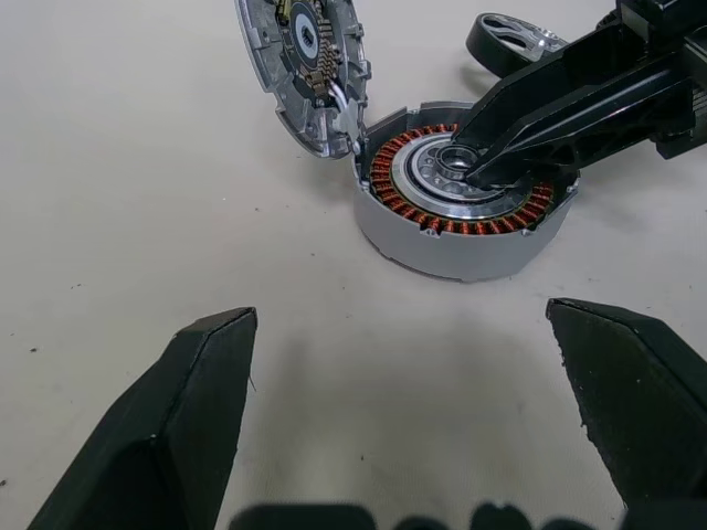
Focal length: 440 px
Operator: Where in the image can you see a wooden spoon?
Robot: No wooden spoon visible.
Operator: What depth would a depth sensor at the camera report for point [53, 347] (cm)? Roughly is fine. Leave out the unit.
Robot: 15
Operator: How far from the camera would you say the housing is (cm)? Roughly is fine. Leave out the unit.
Robot: 15
